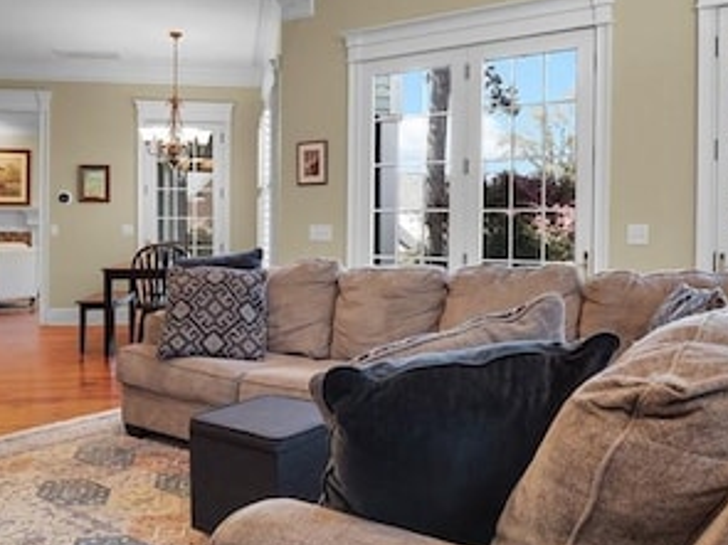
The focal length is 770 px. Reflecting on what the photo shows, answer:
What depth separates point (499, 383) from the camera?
1.18 metres

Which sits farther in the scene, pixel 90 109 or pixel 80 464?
pixel 90 109

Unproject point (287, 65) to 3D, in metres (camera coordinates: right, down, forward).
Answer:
(-0.59, -1.59, 5.84)

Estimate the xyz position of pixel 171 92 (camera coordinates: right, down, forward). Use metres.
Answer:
(-2.07, -1.94, 8.20)

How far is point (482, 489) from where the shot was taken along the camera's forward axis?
115 cm

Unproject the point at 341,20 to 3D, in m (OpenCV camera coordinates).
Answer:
(-0.16, -1.83, 5.53)

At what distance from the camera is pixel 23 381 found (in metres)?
5.15

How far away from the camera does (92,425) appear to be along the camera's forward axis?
4.02m

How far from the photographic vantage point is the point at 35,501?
2.94m

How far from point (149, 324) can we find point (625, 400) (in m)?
3.20

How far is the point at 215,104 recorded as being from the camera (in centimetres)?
828

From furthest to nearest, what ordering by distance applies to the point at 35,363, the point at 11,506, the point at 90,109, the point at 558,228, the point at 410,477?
the point at 90,109
the point at 35,363
the point at 558,228
the point at 11,506
the point at 410,477

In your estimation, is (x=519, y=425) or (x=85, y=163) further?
(x=85, y=163)

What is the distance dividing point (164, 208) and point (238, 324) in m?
5.02

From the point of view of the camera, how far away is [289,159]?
5.85 meters

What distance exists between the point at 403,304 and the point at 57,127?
576cm

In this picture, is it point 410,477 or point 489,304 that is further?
point 489,304

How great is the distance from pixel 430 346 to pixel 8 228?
10.7 metres

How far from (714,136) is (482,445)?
3612 millimetres

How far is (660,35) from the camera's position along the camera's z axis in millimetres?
4291

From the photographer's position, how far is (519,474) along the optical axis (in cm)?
116

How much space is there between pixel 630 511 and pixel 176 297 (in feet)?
9.93

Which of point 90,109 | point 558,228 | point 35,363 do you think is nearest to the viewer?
point 558,228
